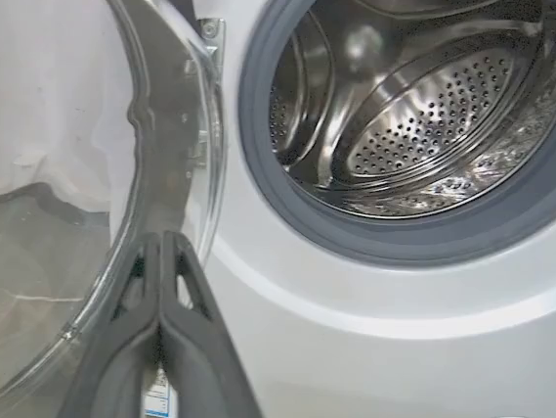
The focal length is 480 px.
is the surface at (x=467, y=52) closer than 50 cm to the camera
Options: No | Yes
No
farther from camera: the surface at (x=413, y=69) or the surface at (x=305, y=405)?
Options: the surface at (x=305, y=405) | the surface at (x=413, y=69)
the surface at (x=413, y=69)
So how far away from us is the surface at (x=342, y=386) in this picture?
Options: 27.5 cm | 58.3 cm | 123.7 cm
58.3 cm
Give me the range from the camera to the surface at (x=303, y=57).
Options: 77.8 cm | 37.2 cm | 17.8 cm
77.8 cm
